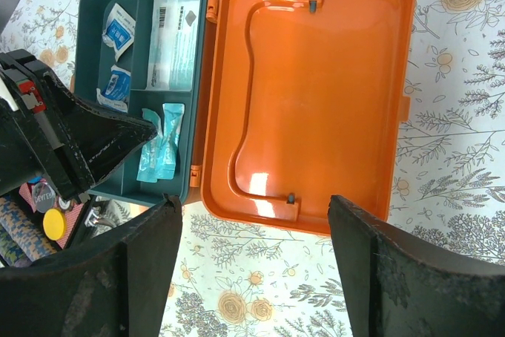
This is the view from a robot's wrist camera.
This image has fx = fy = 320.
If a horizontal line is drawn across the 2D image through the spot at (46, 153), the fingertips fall below it.
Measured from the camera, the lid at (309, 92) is 11.2 inches away.
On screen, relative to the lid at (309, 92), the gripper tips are lower.
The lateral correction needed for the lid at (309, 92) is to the right.
